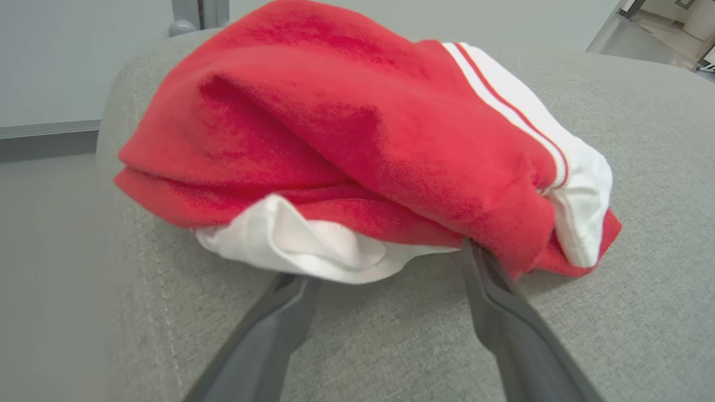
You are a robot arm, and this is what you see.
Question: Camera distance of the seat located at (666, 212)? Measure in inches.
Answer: 8.5

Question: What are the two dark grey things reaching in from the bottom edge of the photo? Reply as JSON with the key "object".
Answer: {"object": "gripper fingers"}

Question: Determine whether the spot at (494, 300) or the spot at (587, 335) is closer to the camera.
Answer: spot at (494, 300)

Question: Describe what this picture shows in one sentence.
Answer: A crumpled red and white piece of fabric lies on a grey upholstered surface, with two dark gripper fingers reaching towards it from below.

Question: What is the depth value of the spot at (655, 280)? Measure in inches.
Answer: 6.8

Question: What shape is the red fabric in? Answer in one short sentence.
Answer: It is bunched into an irregular, crumpled heap with soft folds.

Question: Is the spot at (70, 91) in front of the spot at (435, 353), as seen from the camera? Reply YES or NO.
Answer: NO

